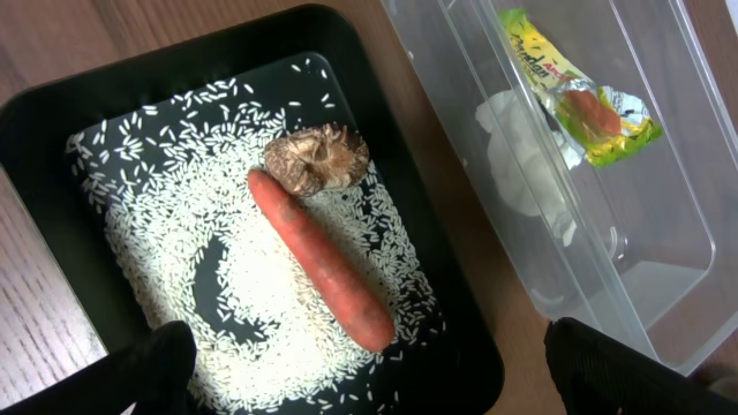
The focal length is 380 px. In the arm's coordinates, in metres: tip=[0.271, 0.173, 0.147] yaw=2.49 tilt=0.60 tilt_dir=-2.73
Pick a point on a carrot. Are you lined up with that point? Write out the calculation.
Carrot: pixel (323, 259)
Spot straight below the gripper: (294, 273)
Offset right in the picture ≈ 0.015 m
Offset up in the picture ≈ 0.010 m
Picture right, in the arm's axes = (cos(yaw), sin(yaw)) = (cos(2.49), sin(2.49)) = (-0.795, 0.606)
Picture up, in the arm's axes = (-sin(yaw), cos(yaw)) = (-0.606, -0.795)
Move = offset right × picture right + offset up × picture up = 0.015 × (-0.795, 0.606) + 0.010 × (-0.606, -0.795) = (-0.018, 0.001) m
New position = tip + move = (0.271, 0.173) + (-0.018, 0.001) = (0.253, 0.174) m
Distance to move = √((-0.018)² + 0.001²) = 0.018 m
Lined up (within 0.02 m)? 0.018 < 0.02, so yes
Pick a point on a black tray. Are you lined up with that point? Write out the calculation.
Black tray: pixel (47, 104)
Spot straight below the gripper: (294, 273)
Offset right in the picture ≈ -0.124 m
Offset up in the picture ≈ 0.089 m
Picture right, in the arm's axes = (cos(yaw), sin(yaw)) = (cos(2.49), sin(2.49)) = (-0.795, 0.606)
Picture up, in the arm's axes = (-sin(yaw), cos(yaw)) = (-0.606, -0.795)
Move = offset right × picture right + offset up × picture up = -0.124 × (-0.795, 0.606) + 0.089 × (-0.606, -0.795) = (0.045, -0.146) m
New position = tip + move = (0.271, 0.173) + (0.045, -0.146) = (0.316, 0.027) m
Distance to move = √(0.045² + (-0.146)²) = 0.153 m
Lined up (within 0.02 m)? 0.153 ≥ 0.02, so no
